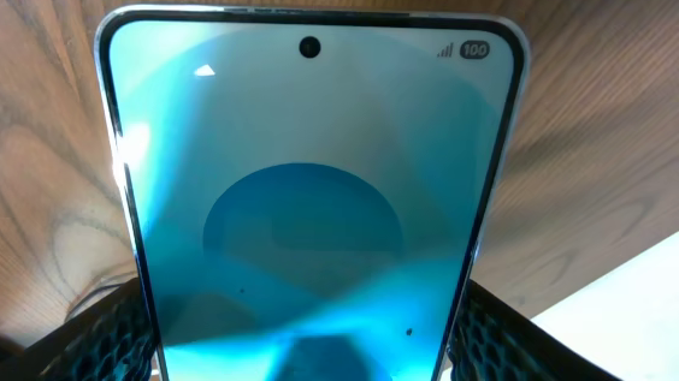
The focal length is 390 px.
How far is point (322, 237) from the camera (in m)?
0.079
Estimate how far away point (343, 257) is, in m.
0.081
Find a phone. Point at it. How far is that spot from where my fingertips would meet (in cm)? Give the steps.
Where the fingertips would meet: pixel (292, 303), depth ≈ 9.5 cm
Phone: pixel (311, 123), depth ≈ 6.9 cm
Forward = object depth − fingertip depth = 6.9 − 9.5 = -2.6 cm
Right of the fingertips ≈ 0.3 cm
Down from the fingertips ≈ -4.1 cm
Distance = √(forward² + right² + down²) = √((-2.6)² + 0.3² + (-4.1)²) = 4.9 cm
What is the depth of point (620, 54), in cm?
20.5
